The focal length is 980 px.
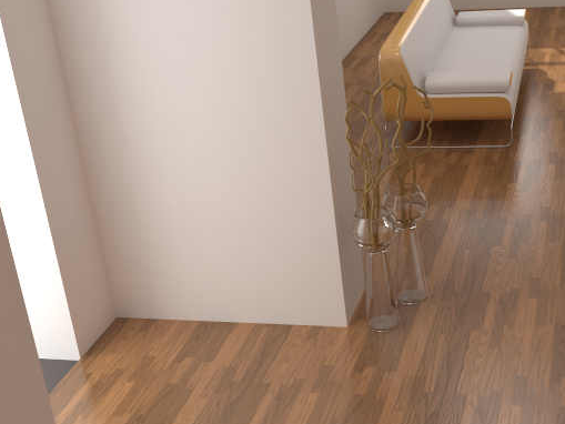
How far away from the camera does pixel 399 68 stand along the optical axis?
238 inches

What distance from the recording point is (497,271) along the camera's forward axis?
4.65m

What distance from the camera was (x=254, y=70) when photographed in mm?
3985

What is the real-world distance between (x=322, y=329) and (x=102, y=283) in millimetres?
1035

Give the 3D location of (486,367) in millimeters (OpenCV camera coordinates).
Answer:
(823, 630, 3936)

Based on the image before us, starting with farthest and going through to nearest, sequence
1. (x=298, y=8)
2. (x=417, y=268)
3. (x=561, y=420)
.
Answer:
(x=417, y=268) > (x=298, y=8) > (x=561, y=420)

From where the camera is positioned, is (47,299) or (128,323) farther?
(128,323)

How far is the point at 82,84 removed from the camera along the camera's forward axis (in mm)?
4255

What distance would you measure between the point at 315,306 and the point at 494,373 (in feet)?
2.88

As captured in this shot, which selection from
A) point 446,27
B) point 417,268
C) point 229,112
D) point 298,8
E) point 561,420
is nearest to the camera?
point 561,420

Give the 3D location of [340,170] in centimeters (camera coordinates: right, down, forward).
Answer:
(25, -18, 423)

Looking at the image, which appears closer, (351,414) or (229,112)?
(351,414)

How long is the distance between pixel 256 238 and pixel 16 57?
1232 millimetres

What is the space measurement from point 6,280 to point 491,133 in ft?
15.7

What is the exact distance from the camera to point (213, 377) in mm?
4153

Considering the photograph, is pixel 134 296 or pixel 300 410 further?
pixel 134 296

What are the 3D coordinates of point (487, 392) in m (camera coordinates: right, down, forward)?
(0.80, 0.70, 3.79)

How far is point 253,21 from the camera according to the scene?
3895mm

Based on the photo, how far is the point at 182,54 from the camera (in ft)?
13.3

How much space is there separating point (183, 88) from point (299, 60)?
20.7 inches

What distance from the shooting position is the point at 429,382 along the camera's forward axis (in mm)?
3907

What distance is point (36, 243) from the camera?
167 inches

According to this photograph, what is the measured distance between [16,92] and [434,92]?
294 centimetres
